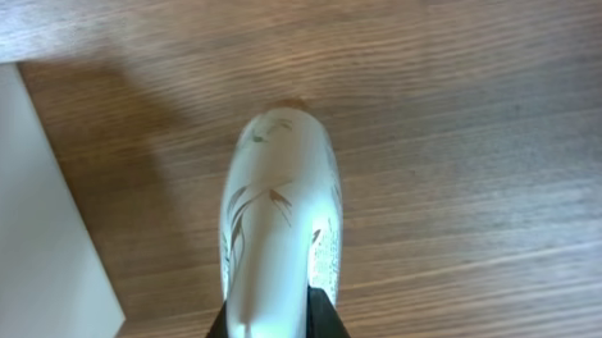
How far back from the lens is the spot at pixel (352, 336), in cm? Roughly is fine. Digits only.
30
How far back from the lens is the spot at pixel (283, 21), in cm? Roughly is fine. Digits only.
23
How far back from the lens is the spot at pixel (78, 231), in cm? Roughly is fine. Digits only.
26
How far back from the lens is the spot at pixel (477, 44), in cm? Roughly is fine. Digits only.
23
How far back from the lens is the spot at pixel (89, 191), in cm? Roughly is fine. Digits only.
26
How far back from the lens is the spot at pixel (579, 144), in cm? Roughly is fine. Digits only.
25
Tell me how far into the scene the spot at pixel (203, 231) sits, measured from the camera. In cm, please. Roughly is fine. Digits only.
27
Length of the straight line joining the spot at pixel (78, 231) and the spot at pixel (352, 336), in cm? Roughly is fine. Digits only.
20
